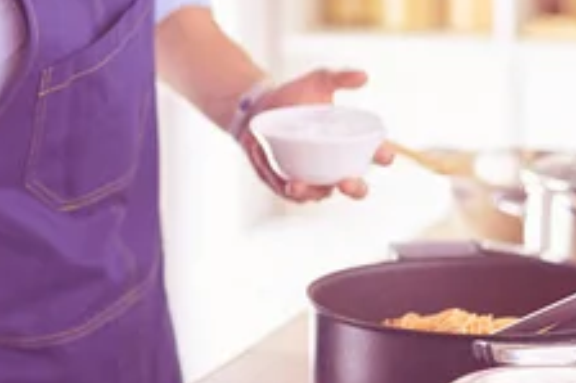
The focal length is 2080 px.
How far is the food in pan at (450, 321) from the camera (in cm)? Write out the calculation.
Edges: (386, 318), (505, 327)
True size: about 10.8 cm
Apparent size = sqrt((505 - 386)^2 + (327 - 318)^2) = 119 px
Distance from the camera = focal length * true size / apparent size = 2080 * 10.8 / 119 = 188.8 cm
